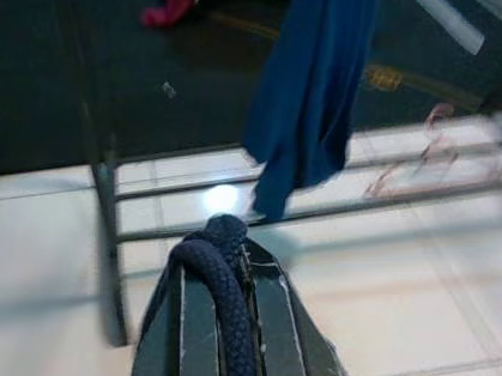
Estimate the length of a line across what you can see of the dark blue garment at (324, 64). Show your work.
Real span ≈ 12.7 cm
Edge pixels: (271, 54), (361, 72)
Apparent span = √((361 − 271)² + (72 − 54)²) = 92 px
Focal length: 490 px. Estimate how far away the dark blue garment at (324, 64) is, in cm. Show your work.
Distance from the camera = focal length × real span ÷ apparent span = 490 × 12.7 ÷ 92 = 67.6 cm
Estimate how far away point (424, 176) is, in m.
1.17
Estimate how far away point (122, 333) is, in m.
0.86
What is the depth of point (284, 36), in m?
0.67
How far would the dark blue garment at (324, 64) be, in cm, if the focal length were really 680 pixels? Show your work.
Distance from the camera = focal length × real span ÷ apparent span = 680 × 12.7 ÷ 92 = 93.9 cm
